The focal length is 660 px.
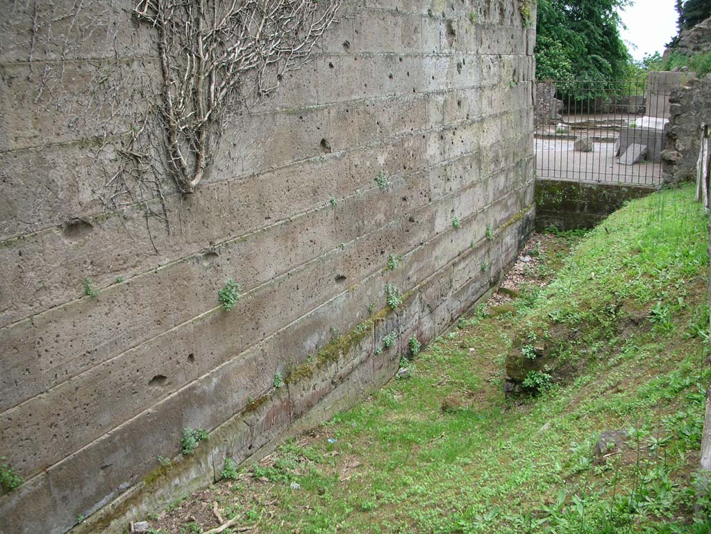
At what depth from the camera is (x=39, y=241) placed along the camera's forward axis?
12.2 ft

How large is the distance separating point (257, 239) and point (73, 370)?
1.83 m

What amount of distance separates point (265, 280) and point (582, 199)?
8.71 m

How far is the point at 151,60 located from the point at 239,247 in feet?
5.03

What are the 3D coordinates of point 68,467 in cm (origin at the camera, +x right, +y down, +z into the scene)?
(-173, 121, 397)

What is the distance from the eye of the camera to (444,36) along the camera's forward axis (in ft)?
26.3

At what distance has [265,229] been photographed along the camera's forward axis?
539cm

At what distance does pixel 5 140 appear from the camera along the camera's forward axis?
348cm

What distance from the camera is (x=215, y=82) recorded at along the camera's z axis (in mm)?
4719

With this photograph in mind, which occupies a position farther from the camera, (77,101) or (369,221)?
(369,221)

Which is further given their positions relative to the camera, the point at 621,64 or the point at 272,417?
the point at 621,64

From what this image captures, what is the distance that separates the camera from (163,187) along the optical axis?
4449 millimetres

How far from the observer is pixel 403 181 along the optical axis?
737cm

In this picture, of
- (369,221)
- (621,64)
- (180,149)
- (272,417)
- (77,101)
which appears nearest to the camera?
(77,101)

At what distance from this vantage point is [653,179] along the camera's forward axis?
12750 mm

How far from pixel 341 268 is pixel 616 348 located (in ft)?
8.77

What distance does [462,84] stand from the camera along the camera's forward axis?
8.60 metres

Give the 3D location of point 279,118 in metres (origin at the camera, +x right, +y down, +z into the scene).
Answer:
(-0.63, -1.22, 5.42)

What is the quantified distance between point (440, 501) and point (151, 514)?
1.98m

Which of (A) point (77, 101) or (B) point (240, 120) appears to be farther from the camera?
(B) point (240, 120)

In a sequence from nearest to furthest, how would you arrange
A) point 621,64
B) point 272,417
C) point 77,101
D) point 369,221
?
1. point 77,101
2. point 272,417
3. point 369,221
4. point 621,64

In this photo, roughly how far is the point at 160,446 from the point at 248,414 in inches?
35.2

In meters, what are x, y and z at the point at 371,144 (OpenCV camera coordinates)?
(0.16, -1.24, 6.70)
